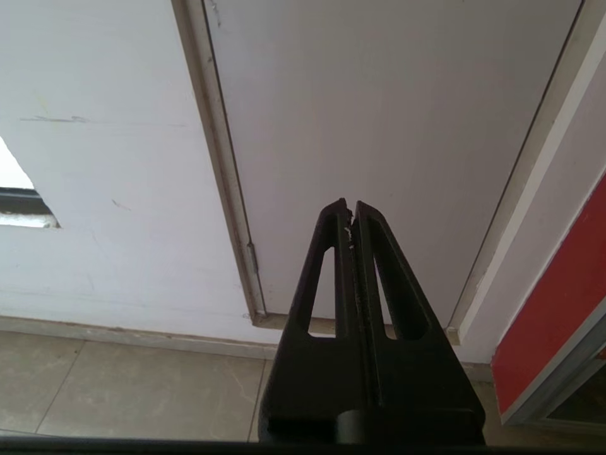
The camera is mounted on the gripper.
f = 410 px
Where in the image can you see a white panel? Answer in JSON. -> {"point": [388, 114]}
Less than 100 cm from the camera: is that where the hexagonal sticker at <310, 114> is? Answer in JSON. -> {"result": null}
